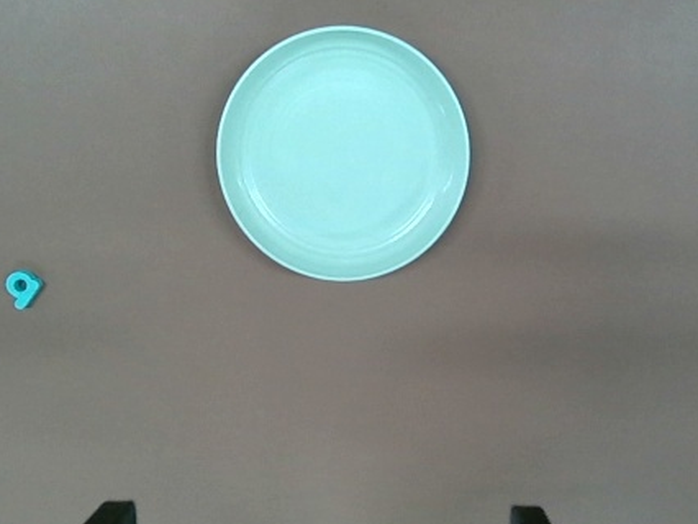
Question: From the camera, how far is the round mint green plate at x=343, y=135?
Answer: 51.1 cm

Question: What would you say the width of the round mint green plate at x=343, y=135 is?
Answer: 19.7 cm

